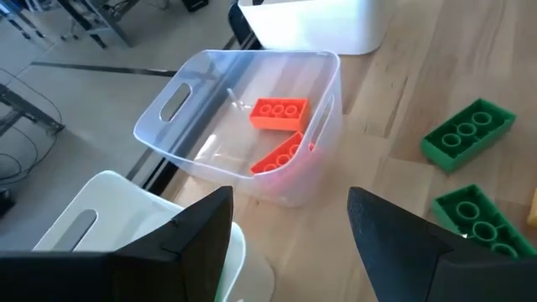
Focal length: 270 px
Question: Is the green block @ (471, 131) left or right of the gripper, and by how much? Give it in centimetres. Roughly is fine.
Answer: I'd say 16 centimetres to the right.

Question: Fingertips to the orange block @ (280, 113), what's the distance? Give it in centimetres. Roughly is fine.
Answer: 21 centimetres away.

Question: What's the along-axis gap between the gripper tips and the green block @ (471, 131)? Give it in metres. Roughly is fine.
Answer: Estimated 0.12 metres.

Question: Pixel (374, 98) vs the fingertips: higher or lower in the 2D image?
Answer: Pixel (374, 98) is higher in the 2D image.

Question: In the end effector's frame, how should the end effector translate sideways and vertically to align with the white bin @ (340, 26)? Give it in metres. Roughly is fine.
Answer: Move the gripper 0.07 metres to the right and 0.09 metres up.

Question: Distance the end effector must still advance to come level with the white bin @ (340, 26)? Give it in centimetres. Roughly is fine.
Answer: I'd say 26 centimetres.

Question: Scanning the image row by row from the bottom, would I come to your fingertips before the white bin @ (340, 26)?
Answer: Yes.

